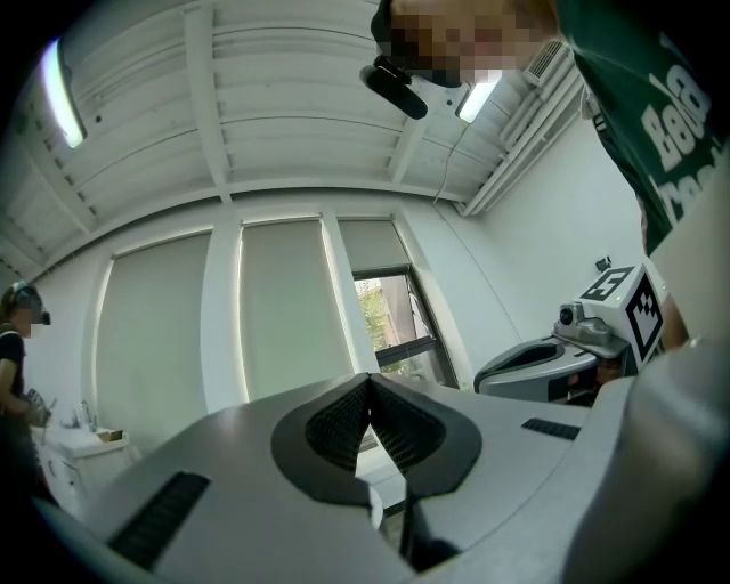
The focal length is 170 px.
Along the camera's optical axis, how much farther is pixel (259, 260) than pixel (213, 345), in meters?
0.45 m
What's the z-distance of pixel (454, 235) from the camera, in meters?
1.79 m
Need the closer of pixel (508, 187) and pixel (395, 139) to the camera.
pixel (395, 139)
how far is pixel (259, 260) from pixel (395, 139) in real life
Measure in meters.
1.65 m
Can you tell how far pixel (406, 334) is from the camera, in meters?
1.54 m
please estimate depth for pixel (424, 371)
Measure in meters.
1.45 m
How much distance lies between pixel (454, 235) and pixel (424, 371), point to point, in meters?
1.49 m
